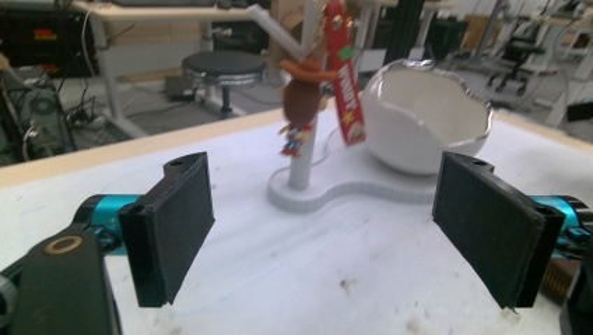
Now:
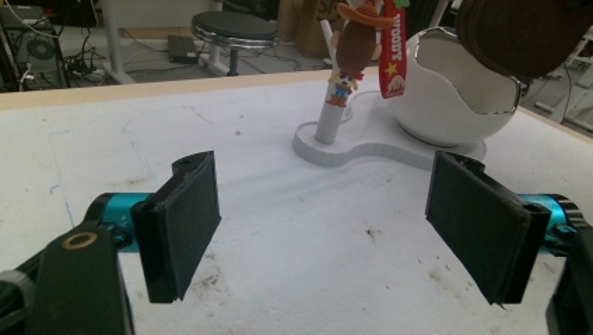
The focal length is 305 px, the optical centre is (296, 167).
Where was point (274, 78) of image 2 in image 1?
[253, 121]
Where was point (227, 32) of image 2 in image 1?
[217, 71]
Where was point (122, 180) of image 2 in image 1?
hidden
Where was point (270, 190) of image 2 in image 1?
[242, 247]
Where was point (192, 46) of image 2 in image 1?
[188, 84]
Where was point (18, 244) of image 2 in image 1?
out of view
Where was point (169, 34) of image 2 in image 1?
[166, 74]
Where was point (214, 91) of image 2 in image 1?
[191, 144]
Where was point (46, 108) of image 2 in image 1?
[23, 184]
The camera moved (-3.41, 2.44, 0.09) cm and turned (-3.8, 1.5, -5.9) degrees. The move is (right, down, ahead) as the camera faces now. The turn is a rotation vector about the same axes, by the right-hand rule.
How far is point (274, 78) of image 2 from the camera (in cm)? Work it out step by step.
Same point in image 1: (253, 121)
Lens distortion: small
With the camera's turn undone = (253, 121) rotated by (3.8, -1.5, 5.9) degrees = (250, 95)
Shift in x = 250 - 274 = -24 px
Pixels from centre = 250 - 296 = -46 px
Depth = (focal length × move right - pixels from centre × move ahead) / shift = (305 × (-3.41) - (-46) × 0.09) / (-24) = (-1040.05 - (-4.14)) / (-24) = -1035.91 / (-24) = 43.2 cm
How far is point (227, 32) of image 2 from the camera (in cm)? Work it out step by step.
Same point in image 1: (217, 71)
Lens distortion: small
With the camera's turn undone = (217, 71) rotated by (3.8, -1.5, 5.9) degrees = (218, 39)
Shift in x = 218 - 227 = -9 px, too small to triangulate
Depth ≈ 98.7 cm
